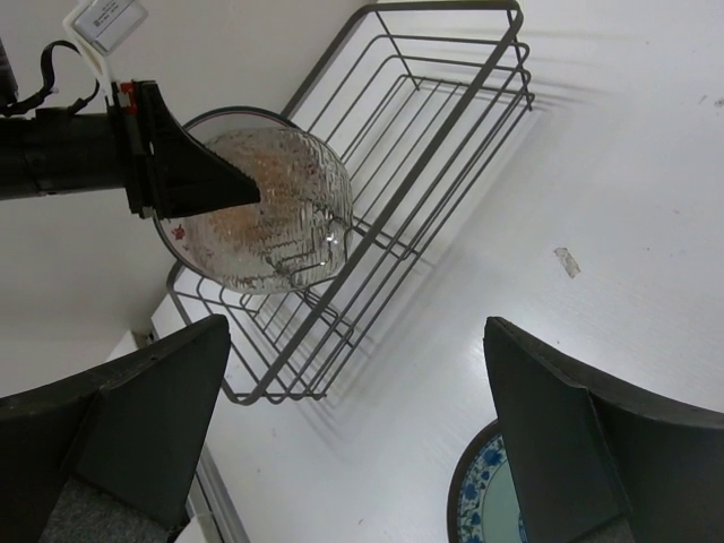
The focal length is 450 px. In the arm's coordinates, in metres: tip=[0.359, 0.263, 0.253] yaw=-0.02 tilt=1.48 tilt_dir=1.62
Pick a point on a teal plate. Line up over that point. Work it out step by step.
Teal plate: at (483, 511)
Going straight down, the gripper lands at: (557, 447)
Error right in the image ≈ -0.059 m
Error up in the image ≈ -0.037 m
Image right, in the arm's axes = (cos(yaw), sin(yaw)) = (cos(-0.02), sin(-0.02)) = (1.000, -0.020)
Image up, in the arm's axes = (-sin(yaw), cos(yaw)) = (0.020, 1.000)
Move = error right × image right + error up × image up = -0.059 × (1.000, -0.020) + (-0.037) × (0.020, 1.000) = (-0.060, -0.036) m
Target = tip + move = (0.359, 0.263) + (-0.060, -0.036) = (0.299, 0.227) m
Length of the move = √((-0.060)² + (-0.036)²) = 0.070 m
Lined up before the move (within 0.02 m)? 0.070 ≥ 0.02, so no
